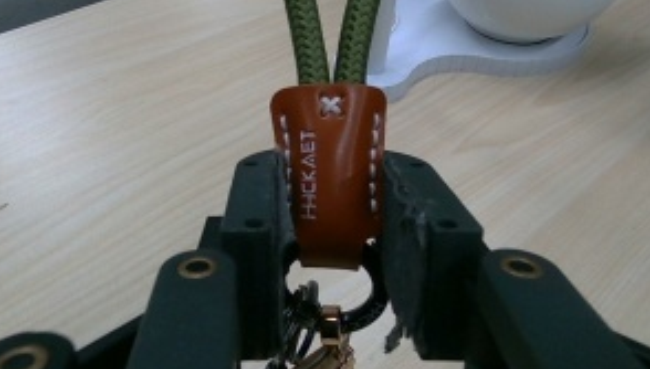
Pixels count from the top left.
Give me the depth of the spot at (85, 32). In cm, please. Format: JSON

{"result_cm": 39.8}

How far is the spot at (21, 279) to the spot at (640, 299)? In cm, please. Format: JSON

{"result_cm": 31.9}

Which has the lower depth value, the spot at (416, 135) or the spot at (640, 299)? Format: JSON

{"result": "spot at (640, 299)"}

